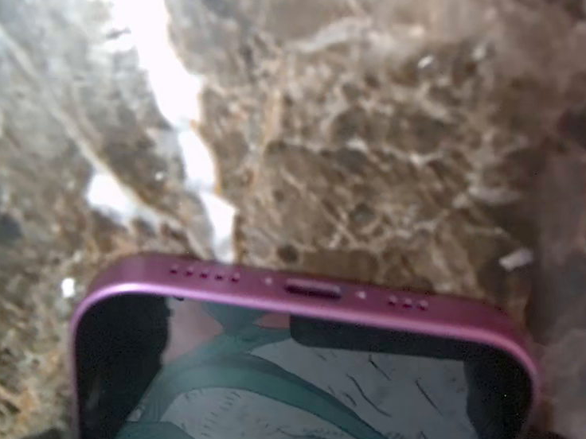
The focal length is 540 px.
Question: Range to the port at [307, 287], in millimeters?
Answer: about 82 millimeters

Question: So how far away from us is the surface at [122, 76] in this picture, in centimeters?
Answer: about 6.8 centimeters

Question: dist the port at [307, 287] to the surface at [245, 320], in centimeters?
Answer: about 1.0 centimeters

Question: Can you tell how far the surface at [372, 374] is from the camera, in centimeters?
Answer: about 8.4 centimeters

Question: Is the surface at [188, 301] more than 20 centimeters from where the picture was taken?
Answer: no

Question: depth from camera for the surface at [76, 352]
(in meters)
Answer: about 0.087 meters

